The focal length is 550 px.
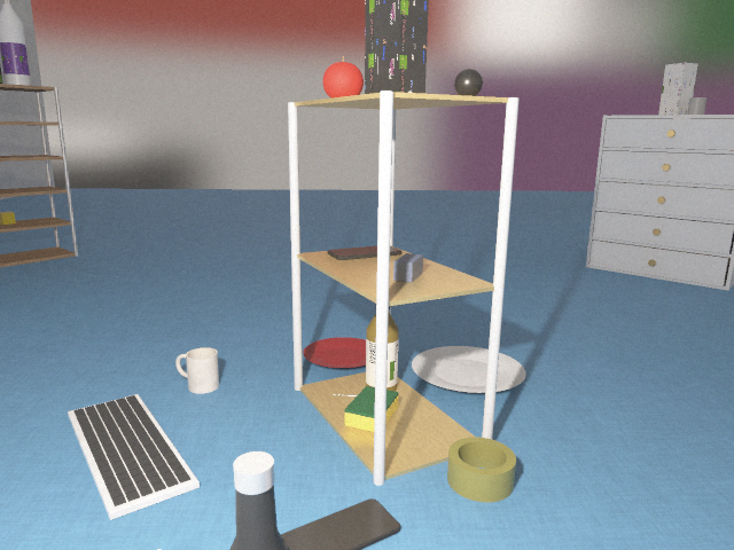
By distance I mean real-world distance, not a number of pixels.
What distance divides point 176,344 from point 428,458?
0.794 meters

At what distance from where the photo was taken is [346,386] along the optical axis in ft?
3.916

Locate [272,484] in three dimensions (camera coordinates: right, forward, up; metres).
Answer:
(-0.071, 0.414, -0.157)

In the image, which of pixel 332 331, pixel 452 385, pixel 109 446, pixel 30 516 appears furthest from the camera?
pixel 332 331

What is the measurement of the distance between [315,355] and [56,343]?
2.255 ft

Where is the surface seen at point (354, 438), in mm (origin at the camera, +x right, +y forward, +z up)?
(-22, 993, -295)

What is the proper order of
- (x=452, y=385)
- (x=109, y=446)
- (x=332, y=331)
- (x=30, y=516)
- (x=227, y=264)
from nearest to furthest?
(x=30, y=516) < (x=109, y=446) < (x=452, y=385) < (x=332, y=331) < (x=227, y=264)

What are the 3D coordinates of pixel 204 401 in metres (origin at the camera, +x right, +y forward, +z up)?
(-0.335, 1.135, -0.261)

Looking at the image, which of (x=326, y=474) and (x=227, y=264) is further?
(x=227, y=264)

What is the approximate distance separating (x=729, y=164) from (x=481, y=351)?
125.9cm

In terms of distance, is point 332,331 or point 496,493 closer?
point 496,493

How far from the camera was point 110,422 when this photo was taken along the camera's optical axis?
1.017 metres

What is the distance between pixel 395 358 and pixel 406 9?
65.9 centimetres

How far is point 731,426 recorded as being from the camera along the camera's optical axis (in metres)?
1.063

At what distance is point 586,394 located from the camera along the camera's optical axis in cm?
118.6

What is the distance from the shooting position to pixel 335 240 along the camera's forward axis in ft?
9.304

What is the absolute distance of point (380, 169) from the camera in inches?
29.58

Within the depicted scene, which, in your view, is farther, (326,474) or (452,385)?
(452,385)

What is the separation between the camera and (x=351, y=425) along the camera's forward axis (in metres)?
1.027

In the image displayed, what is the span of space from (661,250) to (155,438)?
1.927 m

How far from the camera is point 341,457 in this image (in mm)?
946

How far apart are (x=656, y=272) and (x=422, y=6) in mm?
1693

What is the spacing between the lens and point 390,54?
0.852m
